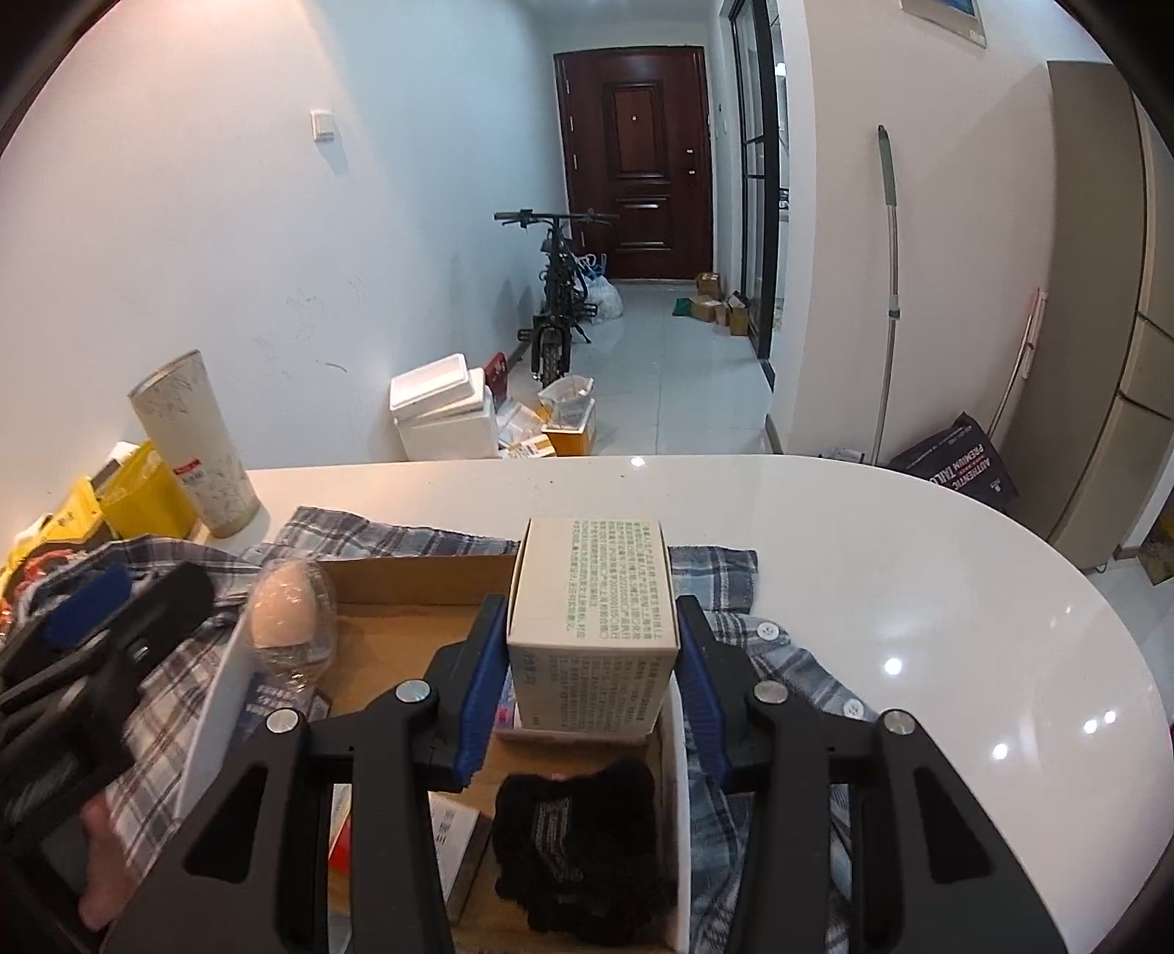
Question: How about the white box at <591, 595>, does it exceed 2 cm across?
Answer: yes

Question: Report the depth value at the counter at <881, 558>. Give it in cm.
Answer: 26.1 cm

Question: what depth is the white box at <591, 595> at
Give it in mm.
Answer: 113 mm

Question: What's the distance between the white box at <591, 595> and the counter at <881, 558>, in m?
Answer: 0.253 m

